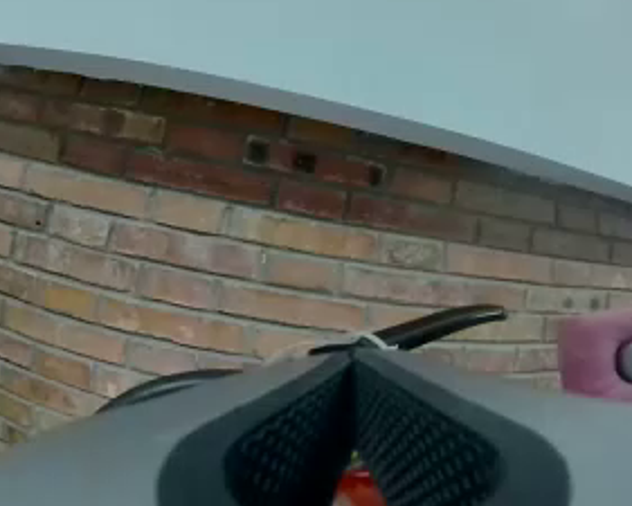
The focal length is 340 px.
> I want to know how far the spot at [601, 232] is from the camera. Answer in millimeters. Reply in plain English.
Depth: 608 millimeters.
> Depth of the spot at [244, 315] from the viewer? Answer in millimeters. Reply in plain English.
Somewhere near 539 millimeters.
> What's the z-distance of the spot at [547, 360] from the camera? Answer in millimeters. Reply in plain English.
It's roughly 609 millimeters from the lens.
